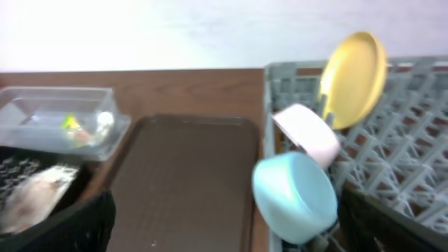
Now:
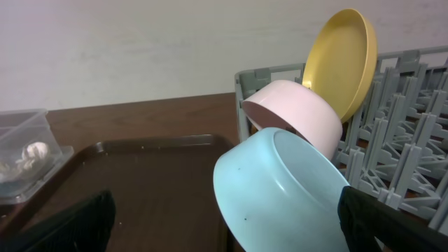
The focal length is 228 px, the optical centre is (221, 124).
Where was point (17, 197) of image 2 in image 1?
[100, 156]
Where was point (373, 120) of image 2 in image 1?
[376, 118]
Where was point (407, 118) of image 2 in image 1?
[404, 120]
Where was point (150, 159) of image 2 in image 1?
[193, 134]
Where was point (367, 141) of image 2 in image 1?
[364, 138]
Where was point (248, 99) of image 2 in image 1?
[275, 117]
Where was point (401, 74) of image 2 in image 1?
[414, 76]
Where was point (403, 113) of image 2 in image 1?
[401, 117]
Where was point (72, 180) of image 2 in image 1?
[136, 146]
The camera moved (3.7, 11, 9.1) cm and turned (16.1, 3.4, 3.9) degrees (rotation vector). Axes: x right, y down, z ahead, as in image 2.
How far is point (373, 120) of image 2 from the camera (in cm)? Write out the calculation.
Same point in image 1: (376, 118)
Lens distortion: small
With the camera's turn undone = (376, 118) rotated by (-16.1, -3.4, -3.9) degrees = (362, 172)
Shift in y = 172 - 120 = 52 px
Pixels from centre = 172 - 124 = 48 px
Depth = (focal length * move down - pixels from centre * move ahead) / shift = (228 * 11 - 48 * 9.1) / 52 = (2508 - 436.8) / 52 = 2071.2 / 52 = 39.8 cm
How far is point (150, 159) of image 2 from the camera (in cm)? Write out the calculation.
Same point in image 1: (193, 134)
Lens distortion: small
With the camera's turn undone = (193, 134) rotated by (-16.1, -3.4, -3.9) degrees = (180, 204)
Shift in y = 204 - 159 = 45 px
Pixels from centre = 204 - 124 = 80 px
Depth = (focal length * move down - pixels from centre * move ahead) / shift = (228 * 11 - 80 * 9.1) / 45 = (2508 - 728) / 45 = 1780 / 45 = 39.6 cm
